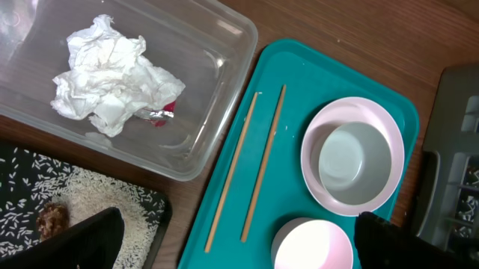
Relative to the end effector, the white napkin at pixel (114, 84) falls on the left.
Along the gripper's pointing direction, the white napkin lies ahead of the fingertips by 19.4 centimetres.
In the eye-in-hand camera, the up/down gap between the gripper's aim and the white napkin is 0.4 centimetres up.
